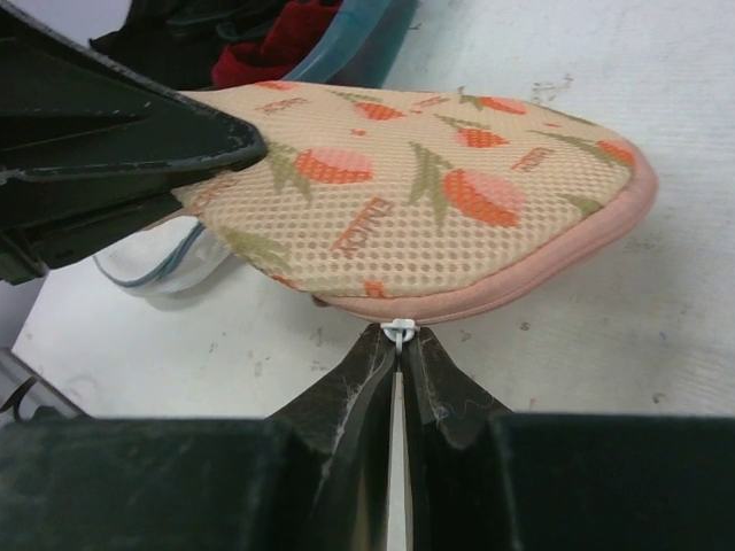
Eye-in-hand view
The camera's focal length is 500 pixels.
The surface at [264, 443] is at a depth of 40 millimetres.
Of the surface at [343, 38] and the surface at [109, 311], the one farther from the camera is the surface at [109, 311].
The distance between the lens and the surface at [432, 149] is 165 millimetres.
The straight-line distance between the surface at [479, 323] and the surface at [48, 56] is 235 millimetres.
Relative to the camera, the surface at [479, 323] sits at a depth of 296 millimetres.
